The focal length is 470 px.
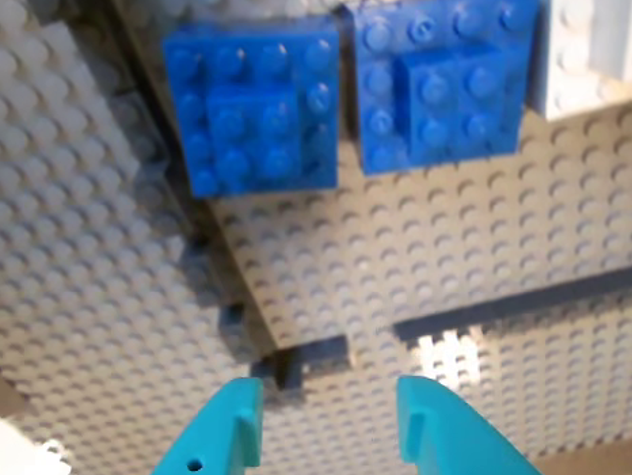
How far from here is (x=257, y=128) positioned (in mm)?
79

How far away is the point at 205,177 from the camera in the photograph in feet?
0.285

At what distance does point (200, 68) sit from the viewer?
8.0cm

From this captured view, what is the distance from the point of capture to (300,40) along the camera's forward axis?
0.261ft

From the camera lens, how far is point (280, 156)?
80 mm

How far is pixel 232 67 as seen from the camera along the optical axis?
0.261ft

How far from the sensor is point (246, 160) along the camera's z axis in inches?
3.19

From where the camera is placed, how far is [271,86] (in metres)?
0.081

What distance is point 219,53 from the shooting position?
0.079 metres
